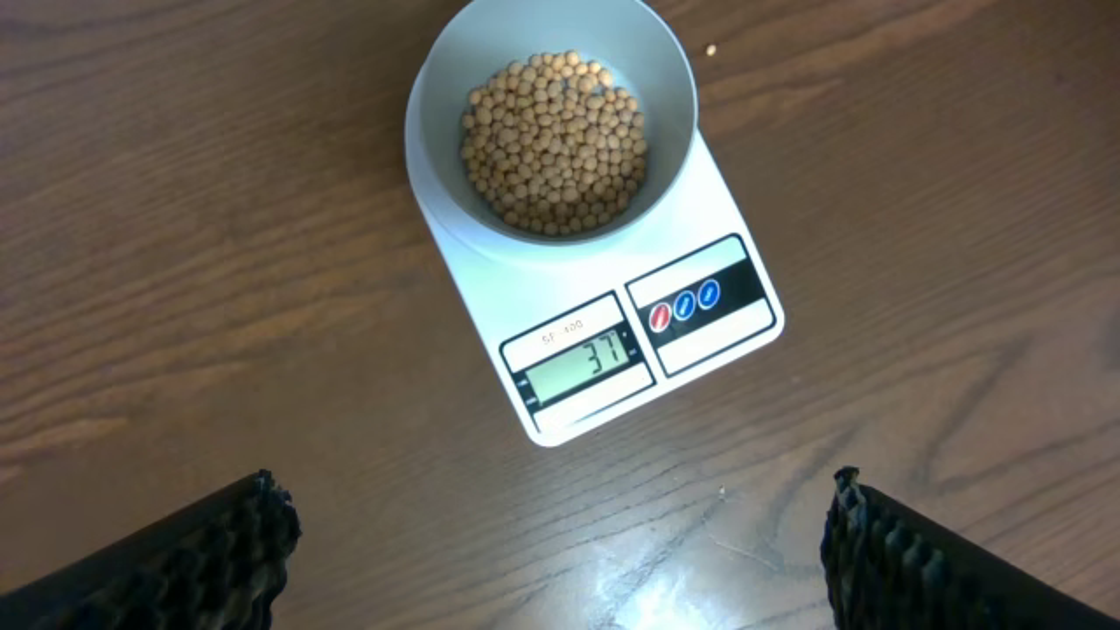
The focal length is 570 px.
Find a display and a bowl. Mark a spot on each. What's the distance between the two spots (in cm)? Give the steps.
Display: pixel (585, 361), depth ≈ 29.9 cm
Bowl: pixel (499, 32), depth ≈ 26.2 cm
Gap in the image plane ≈ 16.1 cm
Depth gap = 29.9 - 26.2 = 3.7 cm
Distance = √(gap in the image plane² + depth gap²) = √(16.1² + 3.7²) = 16.5 cm
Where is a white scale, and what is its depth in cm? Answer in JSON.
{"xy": [613, 315], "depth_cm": 29.9}
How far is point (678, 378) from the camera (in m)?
0.303
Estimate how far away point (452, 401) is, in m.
0.315
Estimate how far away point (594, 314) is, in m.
0.298
